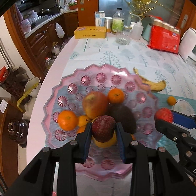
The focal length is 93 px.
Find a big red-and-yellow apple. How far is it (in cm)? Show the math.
Location: (94, 104)
Opposite edges: (83, 109), (107, 99)
Size in the image = √((107 − 83)² + (109 − 99)²) = 26 px
True size ≈ 6.2 cm
Depth = focal length × true size / size in the image = 93 × 6.2 / 26 = 22.2 cm
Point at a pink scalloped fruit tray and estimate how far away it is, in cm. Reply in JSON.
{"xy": [67, 84], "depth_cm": 22.8}
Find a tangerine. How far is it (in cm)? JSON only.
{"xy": [116, 95], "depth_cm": 22.3}
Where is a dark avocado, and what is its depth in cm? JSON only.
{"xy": [122, 119], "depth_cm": 19.6}
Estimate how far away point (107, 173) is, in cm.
14.0
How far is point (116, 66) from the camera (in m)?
0.340
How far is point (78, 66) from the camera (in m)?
0.334
